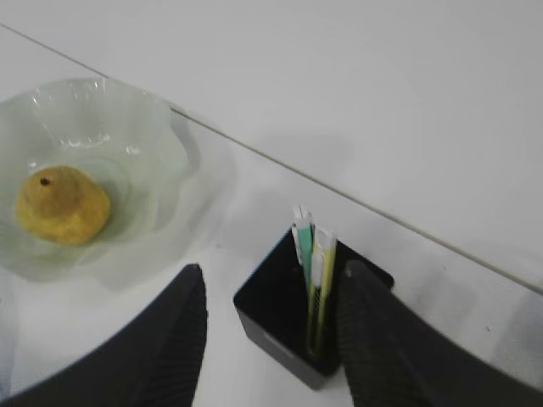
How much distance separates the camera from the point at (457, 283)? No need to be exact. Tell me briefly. Close to 36 cm.
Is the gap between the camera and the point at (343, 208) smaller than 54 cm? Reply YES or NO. YES
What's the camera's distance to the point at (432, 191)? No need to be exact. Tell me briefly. Close to 40 cm.
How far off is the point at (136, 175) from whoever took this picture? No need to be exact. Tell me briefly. 42 cm or so.
